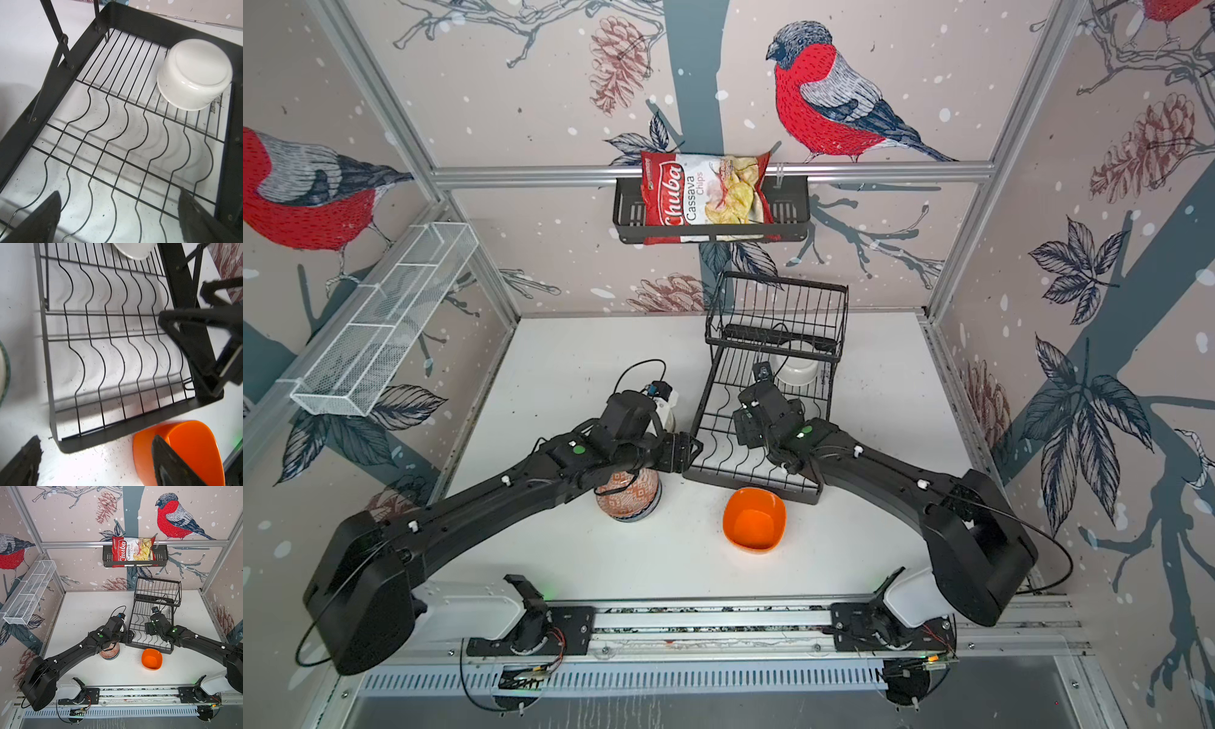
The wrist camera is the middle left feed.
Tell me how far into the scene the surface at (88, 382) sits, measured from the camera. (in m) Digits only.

0.228

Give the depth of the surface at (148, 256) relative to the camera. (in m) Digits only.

0.320

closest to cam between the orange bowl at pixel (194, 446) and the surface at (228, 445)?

orange bowl at pixel (194, 446)

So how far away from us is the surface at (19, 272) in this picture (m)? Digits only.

0.201

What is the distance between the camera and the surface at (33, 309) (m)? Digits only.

0.204

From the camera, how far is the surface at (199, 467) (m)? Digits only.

0.265

